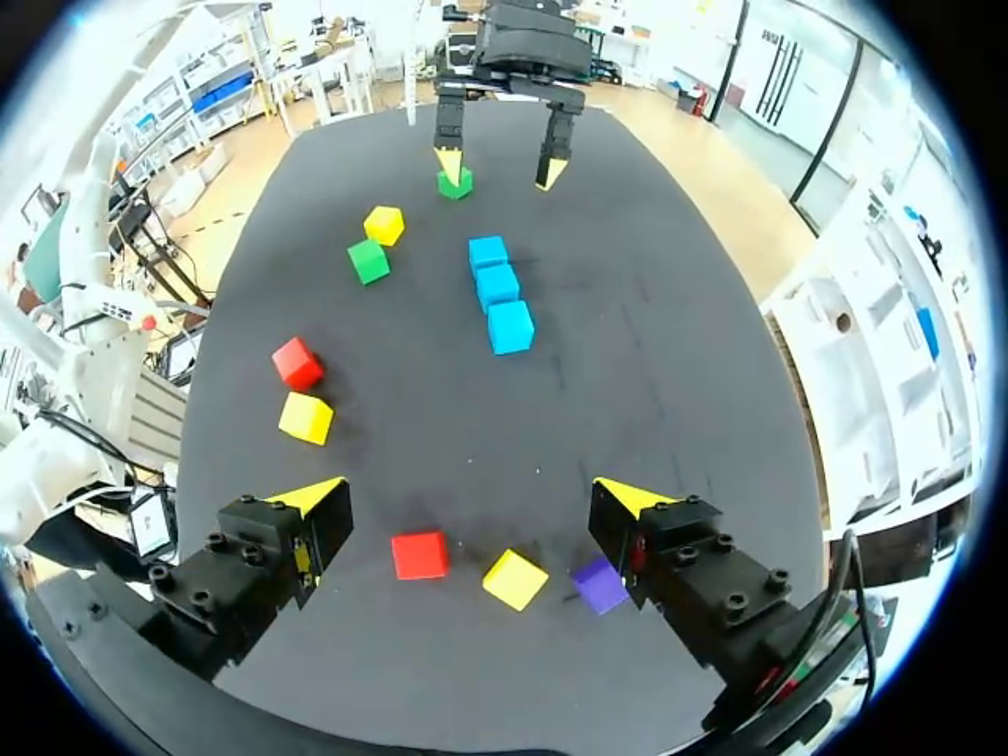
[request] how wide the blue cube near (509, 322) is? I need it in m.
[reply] Best guess: 0.035 meters.
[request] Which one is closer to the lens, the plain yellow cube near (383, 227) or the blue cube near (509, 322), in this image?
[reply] It looks like the blue cube is nearer.
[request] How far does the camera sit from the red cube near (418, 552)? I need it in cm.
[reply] It's about 18.2 centimeters away.
